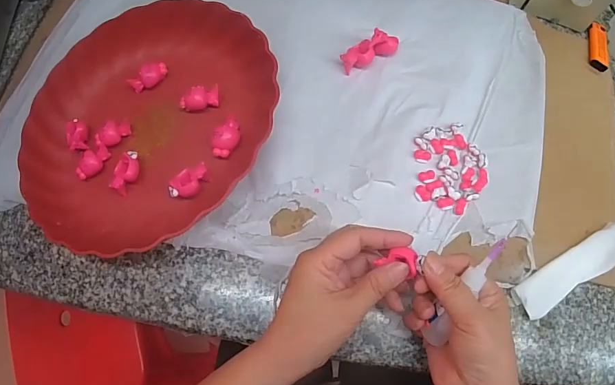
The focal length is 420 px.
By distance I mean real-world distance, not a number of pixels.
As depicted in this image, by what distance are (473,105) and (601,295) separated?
0.23m

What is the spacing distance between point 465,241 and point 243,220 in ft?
0.61

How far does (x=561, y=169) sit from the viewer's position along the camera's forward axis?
364mm

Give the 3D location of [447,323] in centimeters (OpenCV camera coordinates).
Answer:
(9.7, 9.0, 27.3)

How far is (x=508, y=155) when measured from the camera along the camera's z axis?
0.36 metres

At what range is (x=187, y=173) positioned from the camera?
352 mm

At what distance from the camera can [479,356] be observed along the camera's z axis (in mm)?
246

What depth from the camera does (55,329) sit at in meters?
0.60

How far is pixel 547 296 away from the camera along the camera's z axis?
32.5 cm

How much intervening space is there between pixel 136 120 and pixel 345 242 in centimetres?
24.7

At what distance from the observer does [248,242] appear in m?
0.35

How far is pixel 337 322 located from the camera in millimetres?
274

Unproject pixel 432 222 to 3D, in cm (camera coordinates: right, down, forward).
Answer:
(10.4, 2.4, 34.3)

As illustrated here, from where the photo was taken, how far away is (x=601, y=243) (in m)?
0.33

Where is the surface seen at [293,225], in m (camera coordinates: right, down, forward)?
(-0.012, 0.027, 0.353)
